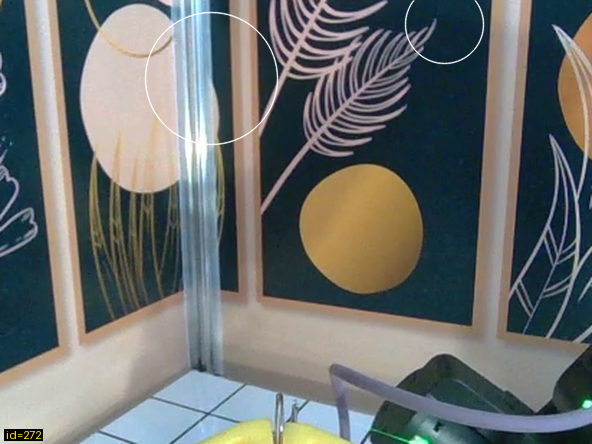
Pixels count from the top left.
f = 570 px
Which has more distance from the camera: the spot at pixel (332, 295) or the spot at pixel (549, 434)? The spot at pixel (332, 295)
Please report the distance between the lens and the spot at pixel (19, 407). Approx. 0.614 m
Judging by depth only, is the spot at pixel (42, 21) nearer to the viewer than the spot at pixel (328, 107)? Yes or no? Yes
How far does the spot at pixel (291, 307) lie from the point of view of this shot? Approx. 0.855 m
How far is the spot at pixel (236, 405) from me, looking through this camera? Approx. 0.751 m
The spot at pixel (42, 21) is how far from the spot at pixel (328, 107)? Approx. 0.365 m
